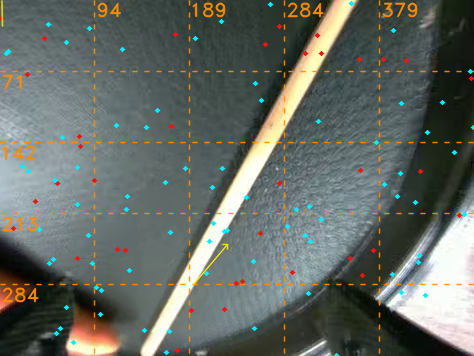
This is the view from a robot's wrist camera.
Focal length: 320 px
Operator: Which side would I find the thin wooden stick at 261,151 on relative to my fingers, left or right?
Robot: right
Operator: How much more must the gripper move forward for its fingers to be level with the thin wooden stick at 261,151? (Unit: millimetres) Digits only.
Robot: 53
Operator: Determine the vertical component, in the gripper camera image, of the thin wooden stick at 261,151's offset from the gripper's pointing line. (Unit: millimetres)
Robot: up: 26
